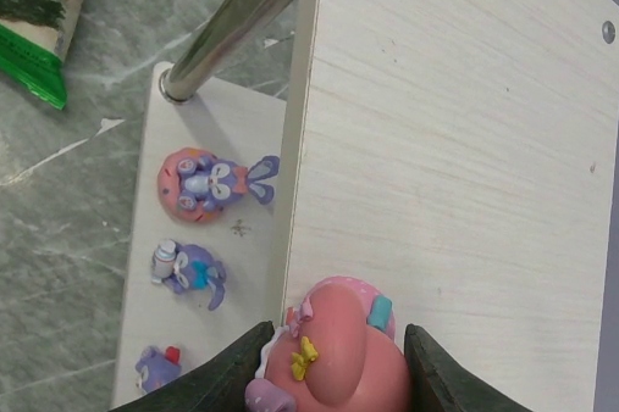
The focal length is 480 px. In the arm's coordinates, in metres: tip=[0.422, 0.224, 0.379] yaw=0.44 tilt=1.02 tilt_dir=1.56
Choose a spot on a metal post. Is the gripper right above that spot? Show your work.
Metal post: pixel (250, 6)
Where the gripper would land: (338, 334)
Offset right in the image: about 0.019 m, after correcting for the viewing angle (in raw pixels, the point is left of the landing spot)
Offset up in the image: about 0.165 m
Image right, in the arm's axes = (cos(yaw), sin(yaw)) = (cos(0.44), sin(0.44)) = (0.905, 0.426)
Image up, in the arm's axes = (-sin(yaw), cos(yaw)) = (-0.426, 0.905)
Move = offset right * image right + offset up * image up = 0.019 * (0.905, 0.426) + 0.165 * (-0.426, 0.905) = (-0.053, 0.157) m
New position = tip + move = (0.422, 0.224) + (-0.053, 0.157) = (0.369, 0.381) m
Distance to move = sqrt((-0.053)^2 + 0.157^2) = 0.166 m
Lined up (within 0.02 m)? 0.166 >= 0.02, so no
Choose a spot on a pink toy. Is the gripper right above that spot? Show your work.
Pink toy: pixel (329, 396)
Where the gripper would land: (338, 334)
Offset right in the image: about -0.023 m
Offset up in the image: about -0.009 m
Image right, in the arm's axes = (cos(yaw), sin(yaw)) = (cos(0.44), sin(0.44)) = (0.905, 0.426)
Image up, in the arm's axes = (-sin(yaw), cos(yaw)) = (-0.426, 0.905)
Move = offset right * image right + offset up * image up = -0.023 * (0.905, 0.426) + (-0.009) * (-0.426, 0.905) = (-0.017, -0.018) m
New position = tip + move = (0.422, 0.224) + (-0.017, -0.018) = (0.405, 0.206) m
Distance to move = sqrt((-0.017)^2 + (-0.018)^2) = 0.025 m
Lined up (within 0.02 m)? 0.025 >= 0.02, so no
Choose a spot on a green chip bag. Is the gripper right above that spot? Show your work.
Green chip bag: pixel (20, 27)
Where the gripper would land: (338, 334)
Offset right in the image: about -0.086 m
Offset up in the image: about 0.200 m
Image right, in the arm's axes = (cos(yaw), sin(yaw)) = (cos(0.44), sin(0.44)) = (0.905, 0.426)
Image up, in the arm's axes = (-sin(yaw), cos(yaw)) = (-0.426, 0.905)
Move = offset right * image right + offset up * image up = -0.086 * (0.905, 0.426) + 0.200 * (-0.426, 0.905) = (-0.163, 0.144) m
New position = tip + move = (0.422, 0.224) + (-0.163, 0.144) = (0.259, 0.368) m
Distance to move = sqrt((-0.163)^2 + 0.144^2) = 0.217 m
Lined up (within 0.02 m)? 0.217 >= 0.02, so no
